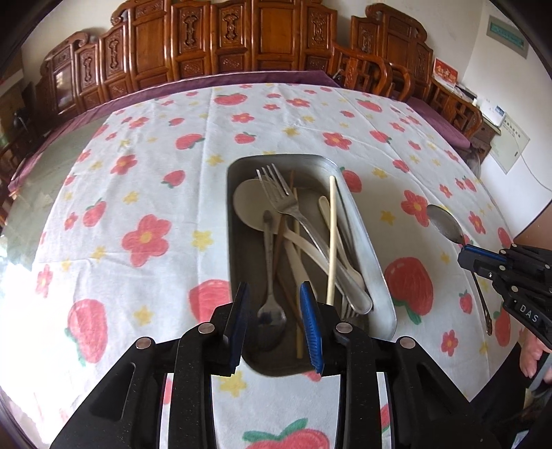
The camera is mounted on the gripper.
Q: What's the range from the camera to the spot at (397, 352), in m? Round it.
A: 0.06
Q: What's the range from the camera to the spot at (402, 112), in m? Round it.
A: 0.51
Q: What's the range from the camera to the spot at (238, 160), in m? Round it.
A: 0.22
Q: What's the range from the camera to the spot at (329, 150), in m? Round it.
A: 0.33
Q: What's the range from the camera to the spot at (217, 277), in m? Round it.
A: 0.20
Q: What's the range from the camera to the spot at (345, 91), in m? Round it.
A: 0.52
